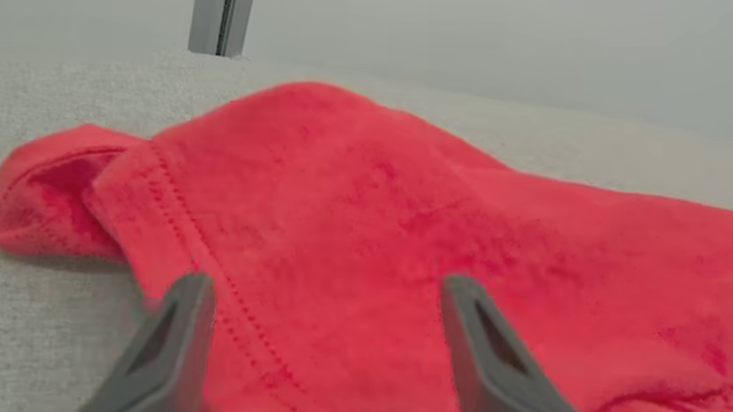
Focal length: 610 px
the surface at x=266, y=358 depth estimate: 5.5 inches
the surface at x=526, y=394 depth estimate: 3.0 inches
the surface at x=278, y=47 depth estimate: 28.2 inches
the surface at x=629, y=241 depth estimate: 7.5 inches
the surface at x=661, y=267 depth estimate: 7.5 inches
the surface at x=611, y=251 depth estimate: 7.4 inches
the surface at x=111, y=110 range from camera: 10.9 inches
